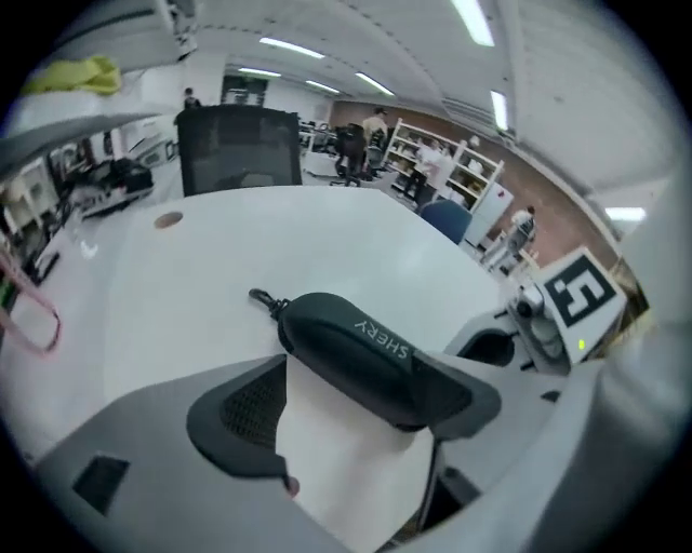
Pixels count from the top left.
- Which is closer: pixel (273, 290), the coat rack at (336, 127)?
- This photo doesn't show any coat rack.
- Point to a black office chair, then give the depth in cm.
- (237, 151), 45.5 centimetres
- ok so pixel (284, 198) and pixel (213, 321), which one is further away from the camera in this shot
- pixel (284, 198)
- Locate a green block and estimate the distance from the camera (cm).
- I can't find the green block in this picture.
